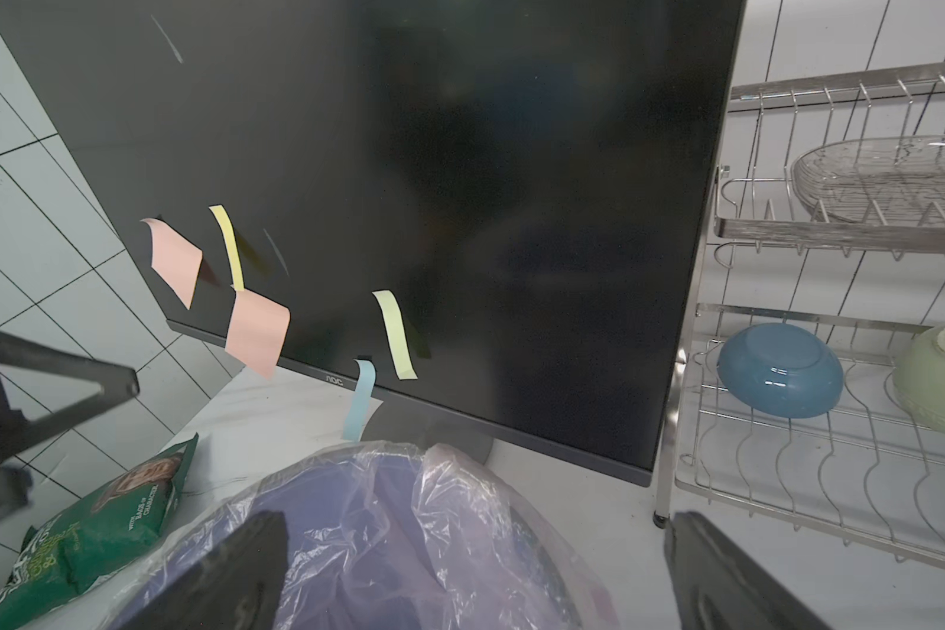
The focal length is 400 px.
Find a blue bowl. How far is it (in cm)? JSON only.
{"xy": [779, 368], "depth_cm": 42.6}
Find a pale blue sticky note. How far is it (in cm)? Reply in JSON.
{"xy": [358, 412], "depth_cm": 36.4}
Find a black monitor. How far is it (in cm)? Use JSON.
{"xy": [444, 124], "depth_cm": 21.8}
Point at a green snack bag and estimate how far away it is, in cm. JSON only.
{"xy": [106, 528], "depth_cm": 48.8}
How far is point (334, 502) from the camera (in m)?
0.242
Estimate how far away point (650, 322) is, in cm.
22.8
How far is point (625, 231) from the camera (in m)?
0.207
